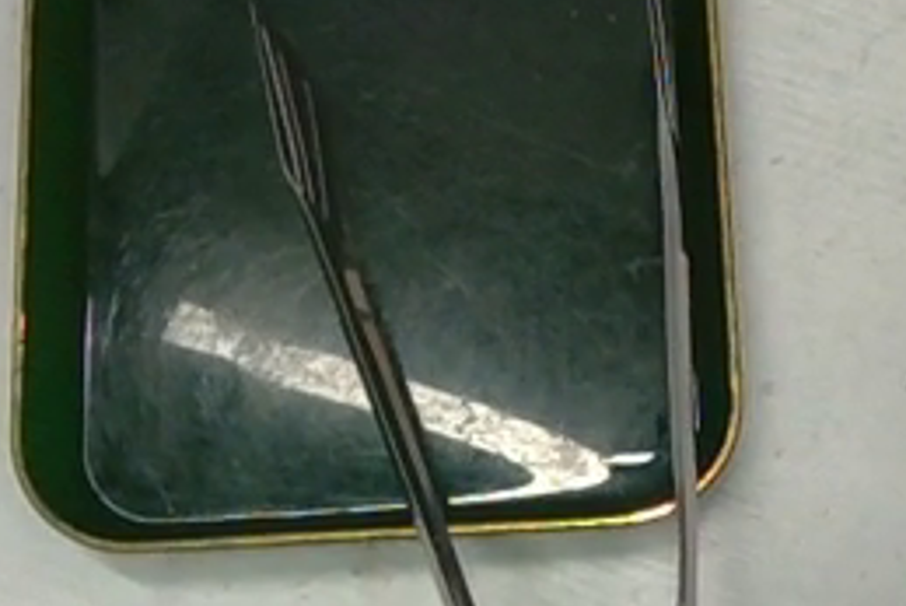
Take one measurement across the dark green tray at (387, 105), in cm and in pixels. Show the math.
True size: about 18.2 cm
Opposite edges: (29, 105), (715, 105)
Size in the image = 715 - 29 = 686 px
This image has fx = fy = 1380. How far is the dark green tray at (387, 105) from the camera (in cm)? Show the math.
Depth = focal length * true size / size in the image = 1380 * 18.2 / 686 = 36.6 cm
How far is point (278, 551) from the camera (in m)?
0.360
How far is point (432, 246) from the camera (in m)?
0.369
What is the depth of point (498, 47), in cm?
37.9
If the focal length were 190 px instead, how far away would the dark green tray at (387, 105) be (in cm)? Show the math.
Depth = focal length * true size / size in the image = 190 * 18.2 / 686 = 5.0 cm
